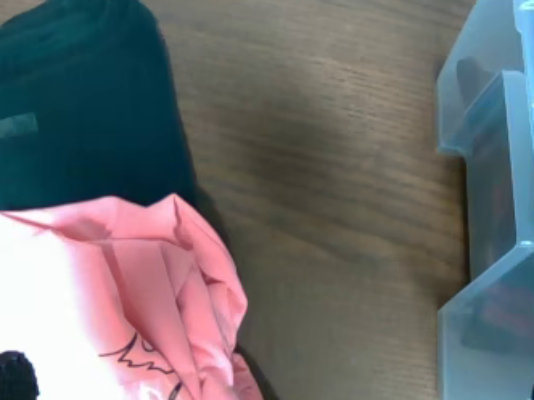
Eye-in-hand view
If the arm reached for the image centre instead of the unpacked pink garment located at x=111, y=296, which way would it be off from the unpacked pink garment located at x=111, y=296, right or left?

right

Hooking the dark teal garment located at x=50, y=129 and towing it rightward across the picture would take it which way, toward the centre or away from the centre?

toward the centre

